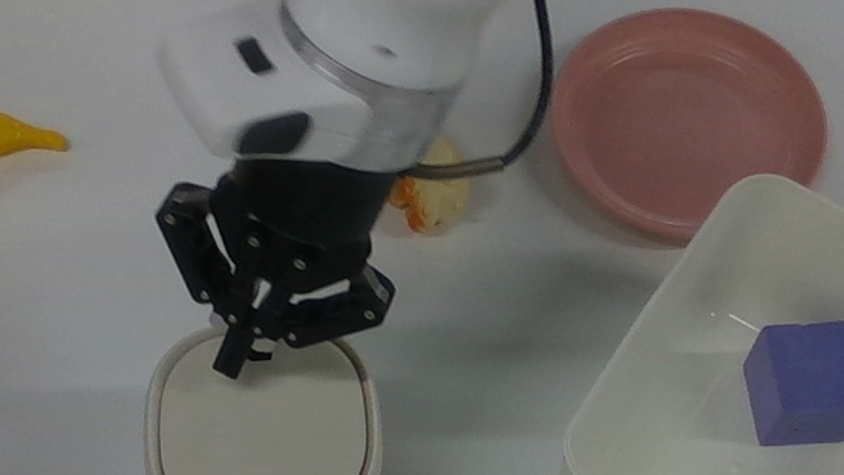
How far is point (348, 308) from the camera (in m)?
0.684
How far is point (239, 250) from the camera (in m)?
0.668
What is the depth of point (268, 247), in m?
0.671
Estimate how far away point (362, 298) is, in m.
0.686
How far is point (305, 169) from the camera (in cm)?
60.3
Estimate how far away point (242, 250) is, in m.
0.667
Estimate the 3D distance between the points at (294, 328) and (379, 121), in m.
0.157
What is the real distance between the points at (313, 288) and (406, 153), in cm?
10.8
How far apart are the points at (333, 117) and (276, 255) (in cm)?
12.1
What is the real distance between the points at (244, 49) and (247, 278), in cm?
14.4
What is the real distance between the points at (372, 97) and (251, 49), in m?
0.054
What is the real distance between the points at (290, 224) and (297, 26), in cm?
9.8
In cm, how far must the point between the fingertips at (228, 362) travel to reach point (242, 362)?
1.6
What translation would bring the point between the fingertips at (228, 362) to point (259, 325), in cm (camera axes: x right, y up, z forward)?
2.0, 1.8, -4.1
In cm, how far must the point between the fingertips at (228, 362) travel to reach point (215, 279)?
5.9
